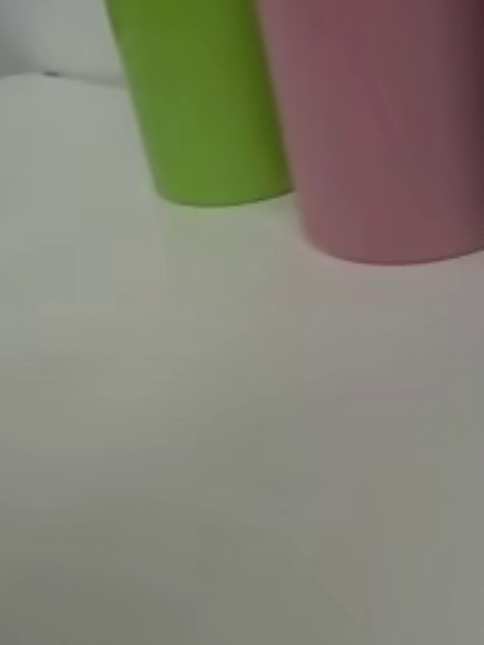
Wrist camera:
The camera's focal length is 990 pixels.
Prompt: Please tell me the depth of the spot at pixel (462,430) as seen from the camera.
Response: 444 millimetres.

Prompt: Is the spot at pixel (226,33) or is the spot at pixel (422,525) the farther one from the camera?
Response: The spot at pixel (226,33).

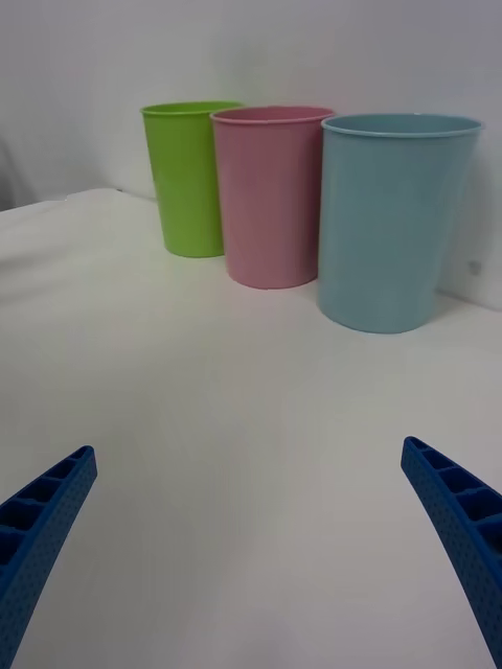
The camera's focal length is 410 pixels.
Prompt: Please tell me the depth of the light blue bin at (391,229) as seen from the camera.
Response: 422 millimetres.

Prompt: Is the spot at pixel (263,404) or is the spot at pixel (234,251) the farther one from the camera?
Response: The spot at pixel (234,251).

